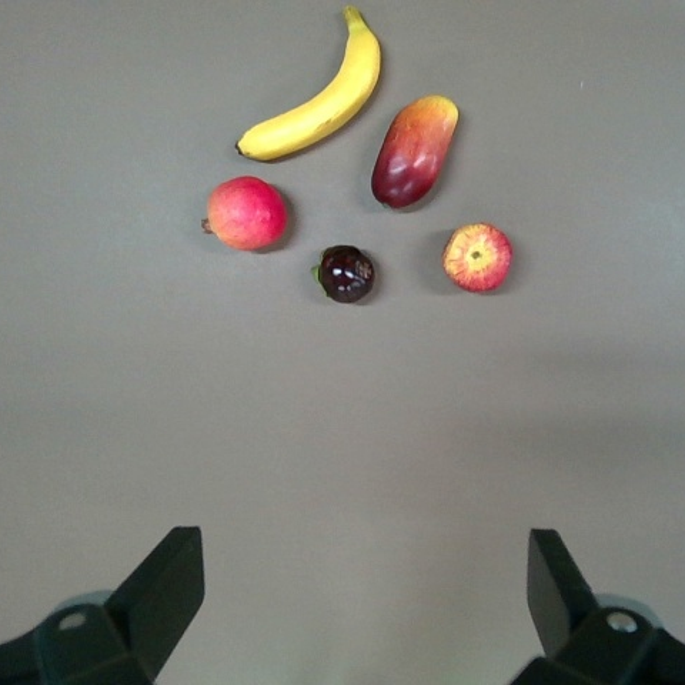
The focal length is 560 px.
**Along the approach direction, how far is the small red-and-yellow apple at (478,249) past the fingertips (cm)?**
About 39.4 centimeters

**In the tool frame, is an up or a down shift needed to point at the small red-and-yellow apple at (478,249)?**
Up

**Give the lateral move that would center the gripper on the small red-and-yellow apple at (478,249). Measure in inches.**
Right: 3.4 inches

